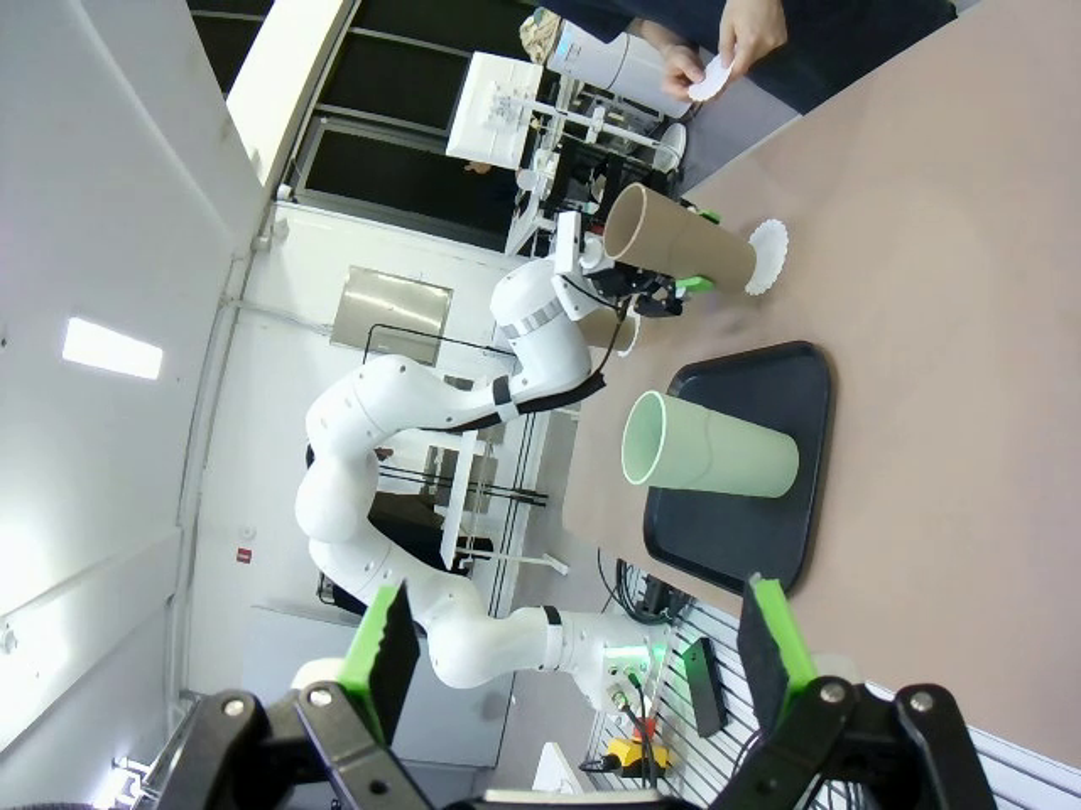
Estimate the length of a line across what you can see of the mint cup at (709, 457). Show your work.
Real span ≈ 7.3 cm
Opposite edges: (706, 490), (714, 412)
Span in pixels = √((714 − 706)² + (490 − 412)²) = 78 px
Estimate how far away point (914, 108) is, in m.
0.454
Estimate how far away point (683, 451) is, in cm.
51.1
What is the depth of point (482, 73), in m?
3.114
